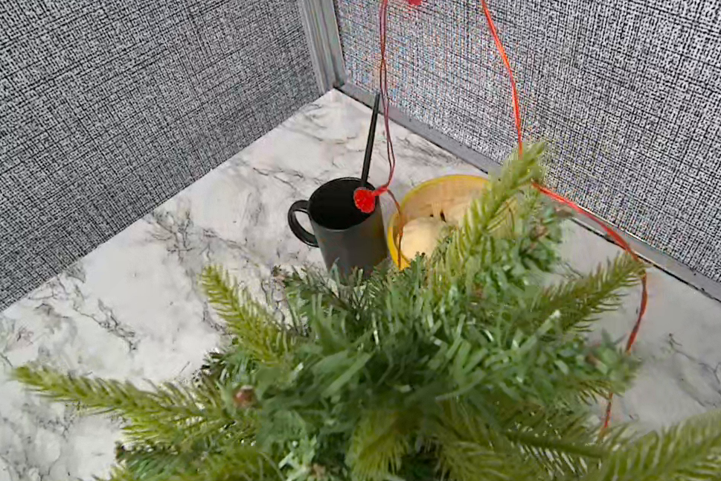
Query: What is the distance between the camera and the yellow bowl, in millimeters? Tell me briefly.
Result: The depth is 641 millimeters.
